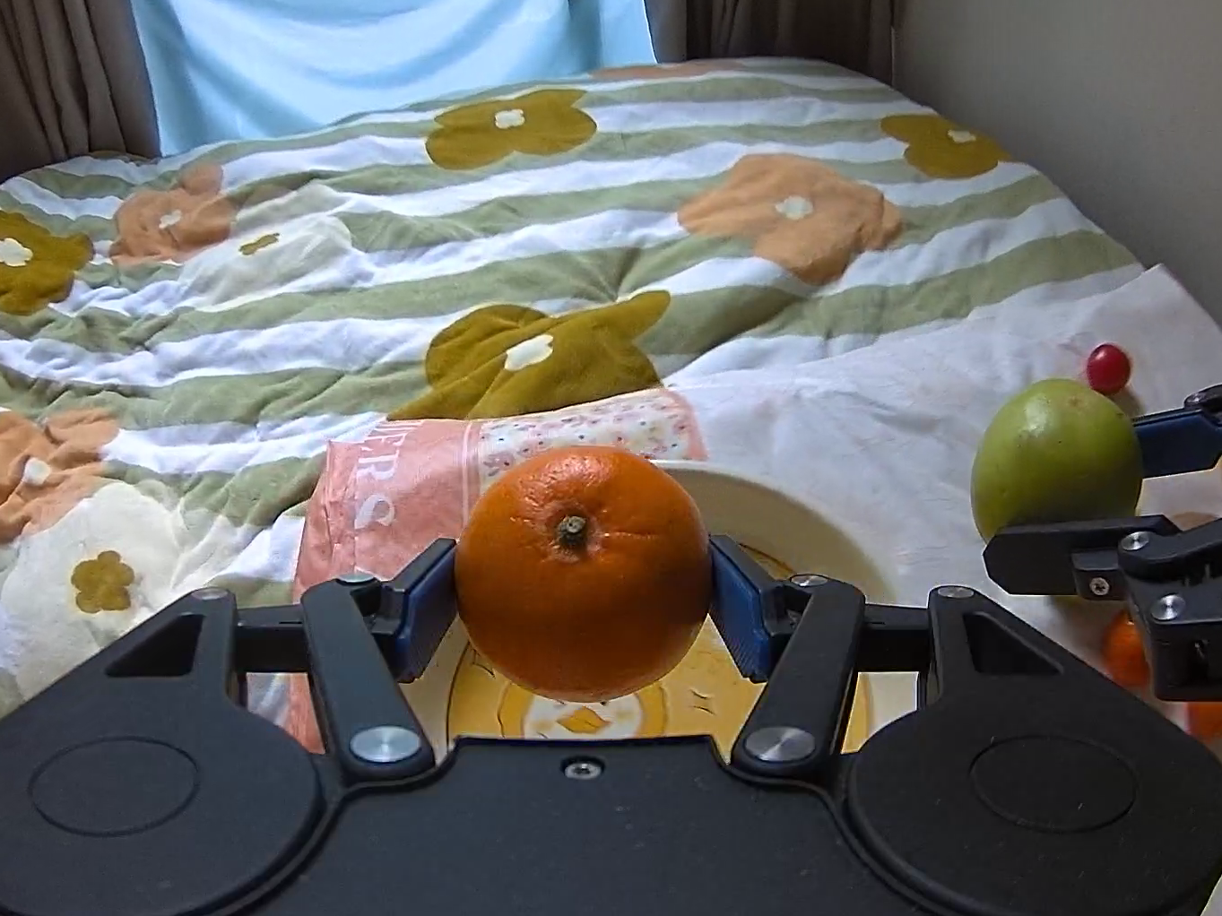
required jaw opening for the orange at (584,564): 4.9cm.
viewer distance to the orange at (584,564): 11.7cm.
